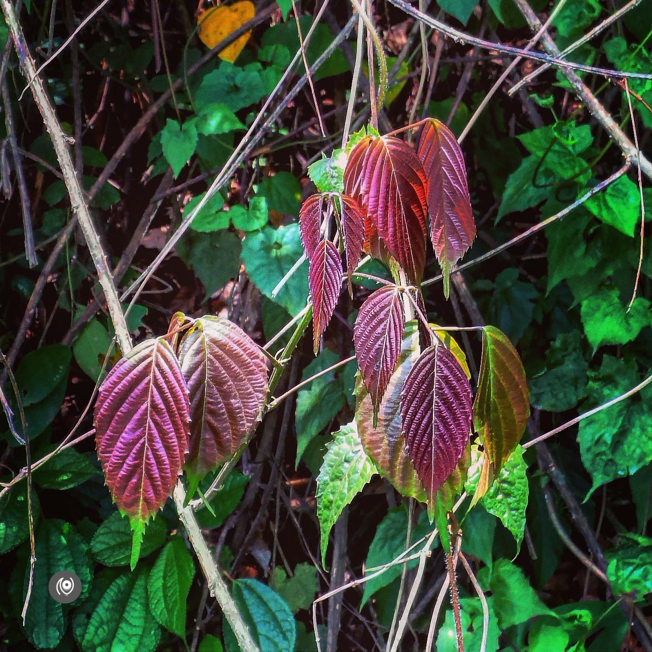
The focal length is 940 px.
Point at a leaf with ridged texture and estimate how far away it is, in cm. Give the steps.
Location: (143, 431)
Endpoints: (133, 564), (149, 341)
Apparent span = √((149 - 133)² + (564 - 341)²) = 224 px
True span ≈ 10.1 cm
Depth = focal length × true span / apparent span = 940 × 10.1 / 224 = 42.4 cm
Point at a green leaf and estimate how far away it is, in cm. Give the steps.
Location: (340, 479)
Endpoints: (322, 565), (355, 423)
Apparent span = √((355 - 322)² + (565 - 423)²) = 146 px
True span ≈ 8.5 cm
Depth = focal length × true span / apparent span = 940 × 8.5 / 146 = 54.7 cm
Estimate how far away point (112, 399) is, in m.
0.43
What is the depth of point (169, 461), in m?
0.43
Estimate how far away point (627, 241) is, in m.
0.72
